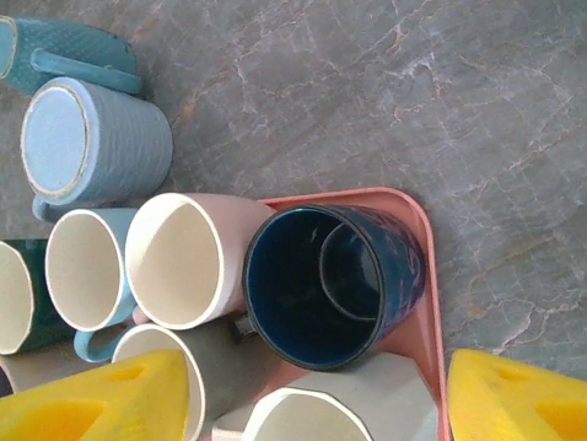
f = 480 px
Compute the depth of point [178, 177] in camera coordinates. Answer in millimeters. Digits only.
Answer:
431
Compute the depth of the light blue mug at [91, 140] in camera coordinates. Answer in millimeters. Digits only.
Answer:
362
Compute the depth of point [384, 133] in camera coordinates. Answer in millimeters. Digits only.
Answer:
327
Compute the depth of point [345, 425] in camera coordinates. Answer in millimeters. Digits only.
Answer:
240
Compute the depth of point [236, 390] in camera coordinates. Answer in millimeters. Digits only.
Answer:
309
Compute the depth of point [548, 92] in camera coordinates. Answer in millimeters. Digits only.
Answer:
272
